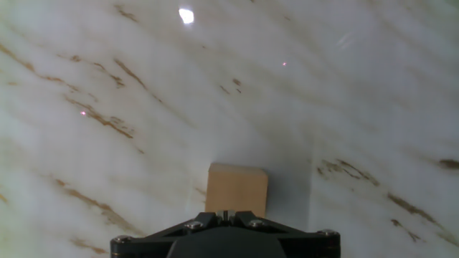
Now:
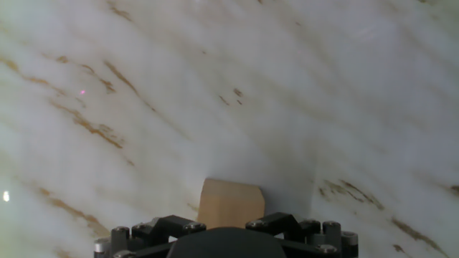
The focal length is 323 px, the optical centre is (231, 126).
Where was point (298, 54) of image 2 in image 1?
[291, 45]
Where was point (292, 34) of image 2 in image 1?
[284, 27]
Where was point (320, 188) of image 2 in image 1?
[318, 168]
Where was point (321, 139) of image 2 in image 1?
[316, 122]
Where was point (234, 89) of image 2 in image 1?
[234, 79]
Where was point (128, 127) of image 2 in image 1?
[137, 118]
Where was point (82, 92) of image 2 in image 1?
[94, 87]
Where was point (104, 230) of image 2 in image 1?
[117, 217]
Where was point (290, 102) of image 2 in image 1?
[285, 89]
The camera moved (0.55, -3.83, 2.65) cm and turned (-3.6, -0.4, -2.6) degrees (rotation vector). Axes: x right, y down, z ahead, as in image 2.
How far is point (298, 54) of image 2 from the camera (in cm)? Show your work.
Same point in image 1: (291, 45)
Lens distortion: small
Without the rotation = (291, 45) rotated by (3.6, 0.4, 2.6) degrees = (299, 26)
Shift in y = 26 - 54 = -28 px
Pixels from centre = 26 - 126 = -100 px
Depth = (focal length * move down - pixels from centre * move ahead) / shift = (323 * (-3.83) - (-100) * 2.65) / (-28) = (-1237.09 - (-265)) / (-28) = -972.09 / (-28) = 34.7 cm
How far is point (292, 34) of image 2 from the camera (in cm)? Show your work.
Same point in image 1: (284, 27)
Lens distortion: small
Without the rotation = (284, 27) rotated by (3.6, 0.4, 2.6) degrees = (292, 7)
Shift in y = 7 - 34 = -27 px
Pixels from centre = 7 - 126 = -119 px
Depth = (focal length * move down - pixels from centre * move ahead) / shift = (323 * (-3.83) - (-119) * 2.65) / (-27) = (-1237.09 - (-315.35)) / (-27) = -921.74 / (-27) = 34.1 cm
